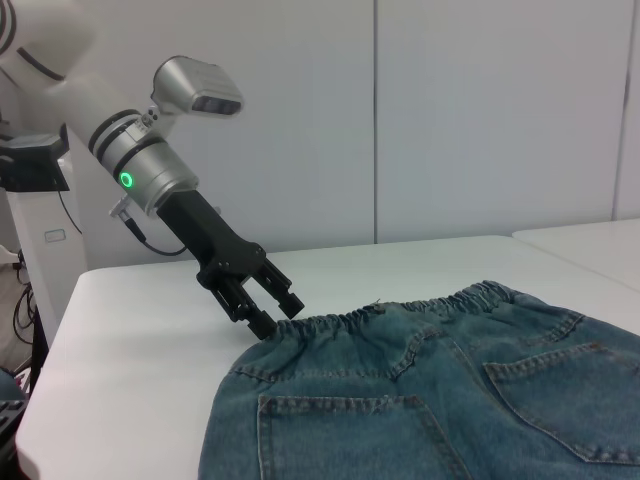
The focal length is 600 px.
**How long would a straight line from the waistband @ (400,313) to the point at (96,458) be? [cm]**
about 26.4cm

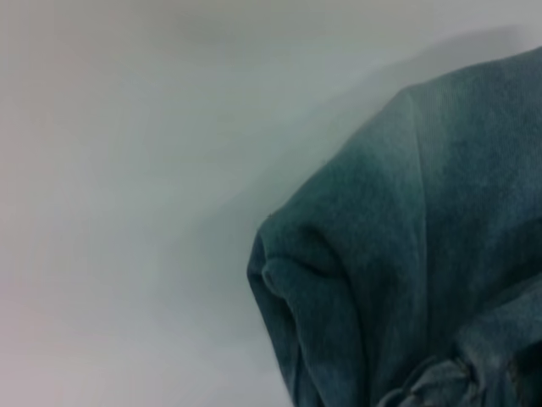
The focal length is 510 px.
**How long would a straight line from the point at (242,209) to the point at (482,189) be? [cm]**
about 11.0cm

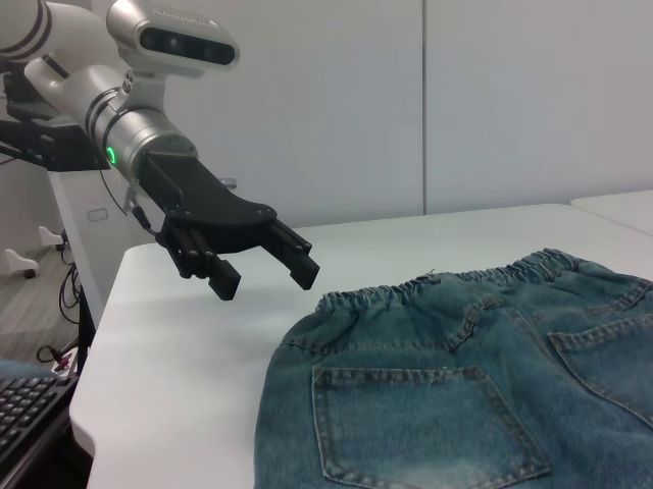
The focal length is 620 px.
**How long would a straight line from the waistband @ (442,279) to the point at (502,264) be? [cm]**
about 13.2cm

